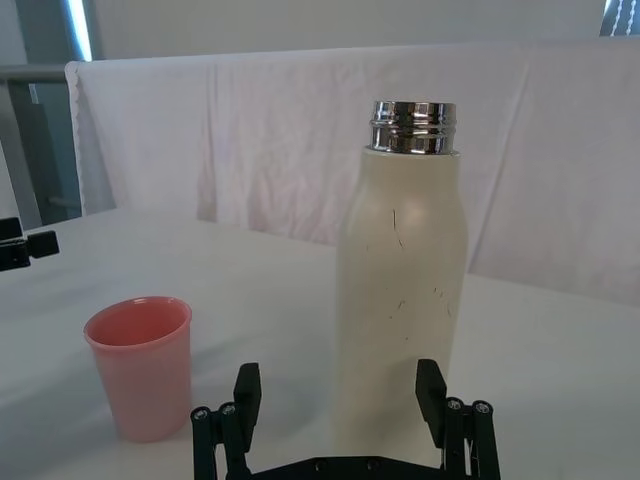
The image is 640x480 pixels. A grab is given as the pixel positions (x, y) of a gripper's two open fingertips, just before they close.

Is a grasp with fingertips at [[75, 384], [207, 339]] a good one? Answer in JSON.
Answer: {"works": true}

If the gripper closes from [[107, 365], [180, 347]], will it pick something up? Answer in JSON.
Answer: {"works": false, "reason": "too_narrow"}

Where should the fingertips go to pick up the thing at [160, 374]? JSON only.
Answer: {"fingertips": [[72, 373], [209, 340]]}

